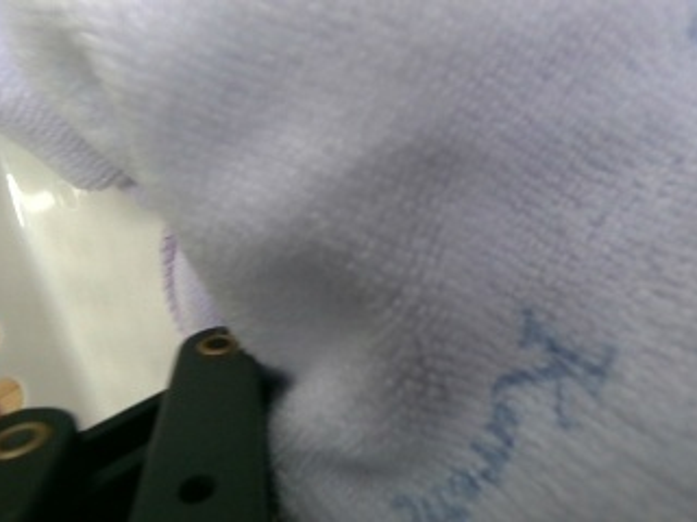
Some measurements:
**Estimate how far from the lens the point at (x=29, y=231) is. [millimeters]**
118 millimeters.

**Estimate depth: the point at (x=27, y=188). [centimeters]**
11.7 centimeters.

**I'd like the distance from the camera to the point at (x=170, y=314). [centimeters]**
11.6 centimeters.

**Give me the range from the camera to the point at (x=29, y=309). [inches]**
4.6 inches.

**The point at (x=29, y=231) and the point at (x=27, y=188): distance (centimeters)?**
1.1 centimeters.

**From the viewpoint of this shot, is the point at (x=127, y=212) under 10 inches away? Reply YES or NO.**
YES.

